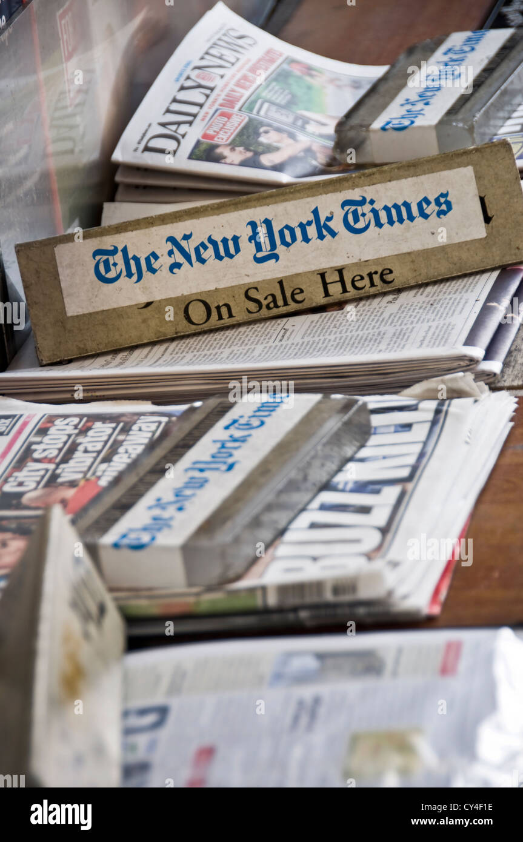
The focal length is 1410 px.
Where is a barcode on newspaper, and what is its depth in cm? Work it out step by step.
Location: (313, 591)
Opposite edges: (274, 595), (356, 587)
Apparent size = sqrt((356 - 274)**2 + (595 - 587)**2) = 82 px
Actual size ~ 5.3 cm
Distance from the camera = focal length * actual size / apparent size = 1410 * 5.3 / 82 = 91.1 cm
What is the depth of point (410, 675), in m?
0.854
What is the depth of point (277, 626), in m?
0.913
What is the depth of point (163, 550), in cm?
92.9
